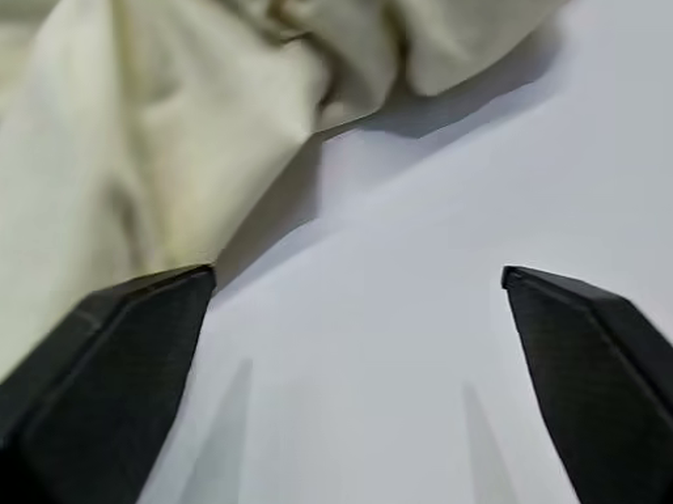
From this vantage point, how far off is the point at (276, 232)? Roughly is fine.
roughly 0.15 metres
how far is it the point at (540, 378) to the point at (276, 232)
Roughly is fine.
roughly 0.10 metres
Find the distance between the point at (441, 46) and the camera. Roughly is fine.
roughly 0.15 metres
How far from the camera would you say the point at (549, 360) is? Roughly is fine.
roughly 0.08 metres
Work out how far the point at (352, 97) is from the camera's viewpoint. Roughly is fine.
roughly 0.17 metres
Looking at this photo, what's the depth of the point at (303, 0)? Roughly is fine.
roughly 0.14 metres
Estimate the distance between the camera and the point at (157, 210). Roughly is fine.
roughly 0.13 metres
